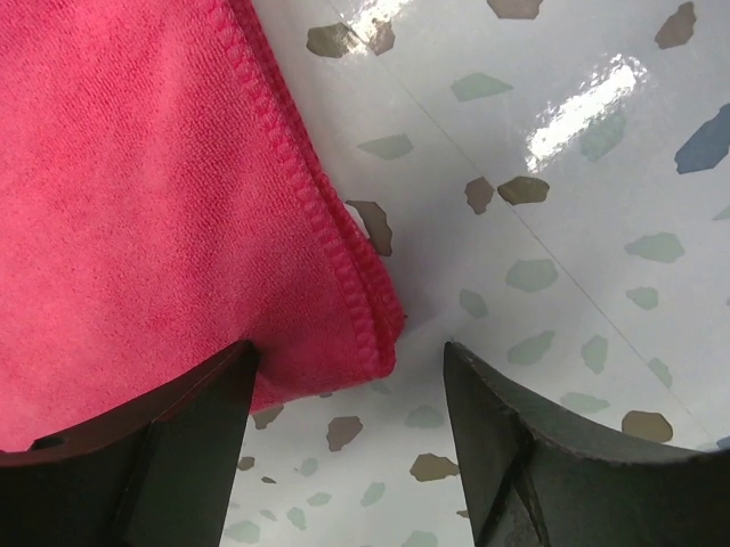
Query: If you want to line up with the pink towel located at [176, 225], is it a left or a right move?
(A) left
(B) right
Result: (A)
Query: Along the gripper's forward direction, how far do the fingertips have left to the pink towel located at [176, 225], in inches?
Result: 0.6 inches
